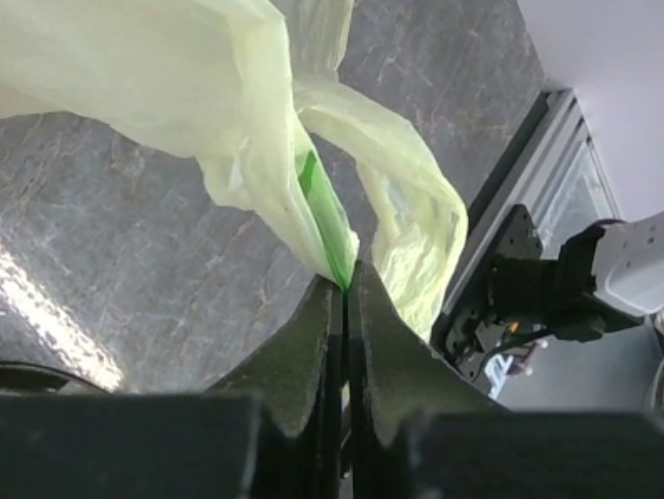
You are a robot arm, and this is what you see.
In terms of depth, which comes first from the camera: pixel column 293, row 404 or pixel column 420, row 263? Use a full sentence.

When pixel column 293, row 404 and pixel column 420, row 263 are compared by distance to the camera, the closer is pixel column 293, row 404.

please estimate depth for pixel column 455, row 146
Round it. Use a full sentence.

The camera sees pixel column 455, row 146 at a depth of 62 cm.

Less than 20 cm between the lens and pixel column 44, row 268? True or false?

False

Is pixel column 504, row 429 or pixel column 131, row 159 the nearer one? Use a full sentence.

Between pixel column 131, row 159 and pixel column 504, row 429, the nearer to the camera turns out to be pixel column 504, row 429.

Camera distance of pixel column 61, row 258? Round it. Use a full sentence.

The picture puts pixel column 61, row 258 at a depth of 35 cm.

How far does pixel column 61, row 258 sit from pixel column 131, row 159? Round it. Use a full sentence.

In the real scene, pixel column 131, row 159 and pixel column 61, row 258 are separated by 7 cm, point to point.

